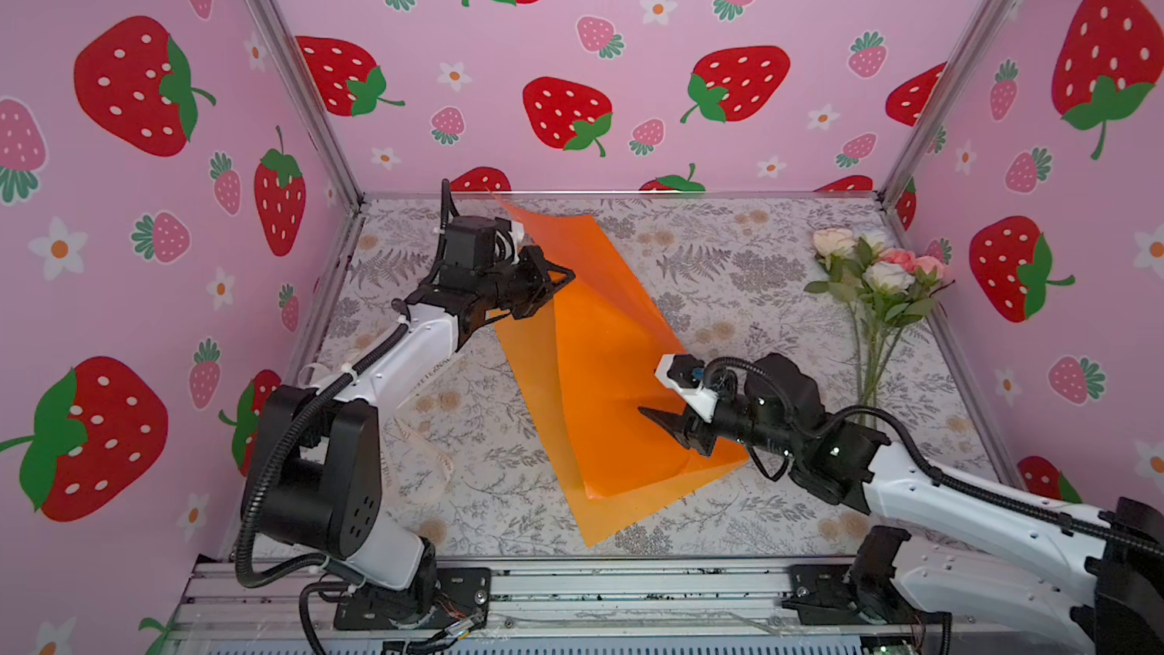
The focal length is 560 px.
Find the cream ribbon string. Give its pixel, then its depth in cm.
(451, 464), 86.1 cm
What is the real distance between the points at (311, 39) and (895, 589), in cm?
118.4
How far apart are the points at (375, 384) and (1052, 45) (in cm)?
101.8
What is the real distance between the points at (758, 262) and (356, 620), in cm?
88.3
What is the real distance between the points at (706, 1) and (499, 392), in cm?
74.9
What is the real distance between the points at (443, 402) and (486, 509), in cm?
19.0
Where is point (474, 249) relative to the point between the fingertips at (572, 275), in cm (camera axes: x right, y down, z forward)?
-11.6, -3.9, -17.1
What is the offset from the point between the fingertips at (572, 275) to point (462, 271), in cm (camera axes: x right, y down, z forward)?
-13.1, -1.2, -17.1
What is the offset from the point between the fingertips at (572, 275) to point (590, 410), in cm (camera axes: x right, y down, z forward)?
2.9, 22.4, 4.7
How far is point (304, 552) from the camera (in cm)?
79.5
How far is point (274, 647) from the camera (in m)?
0.720
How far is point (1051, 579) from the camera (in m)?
0.460
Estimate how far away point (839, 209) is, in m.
1.228
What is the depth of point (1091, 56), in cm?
77.0
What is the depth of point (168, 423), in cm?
73.0
